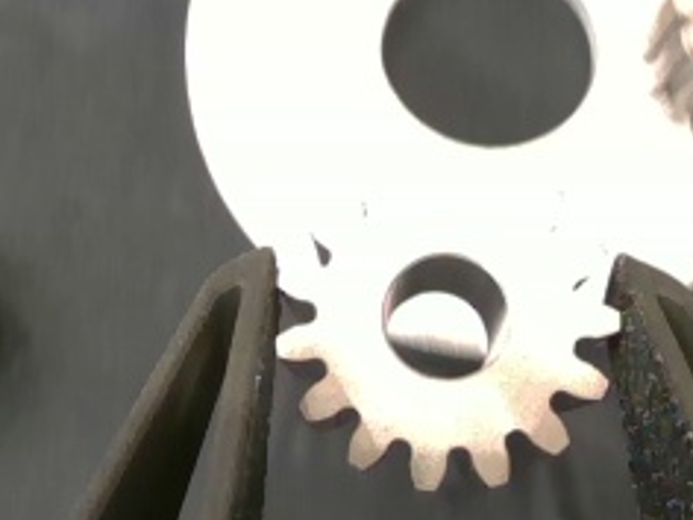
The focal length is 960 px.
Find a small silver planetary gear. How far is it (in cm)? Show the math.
Position in the image: (441, 398)
Endpoints: (434, 490), (457, 229)
Size in the image = √((457 - 434)² + (490 - 229)²) = 262 px
Physical size ≈ 3.1 cm
Distance from the camera = focal length × physical size / size in the image = 960 × 3.1 / 262 = 11.4 cm
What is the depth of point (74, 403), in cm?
21.3
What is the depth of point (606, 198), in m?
0.22
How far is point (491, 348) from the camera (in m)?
0.12
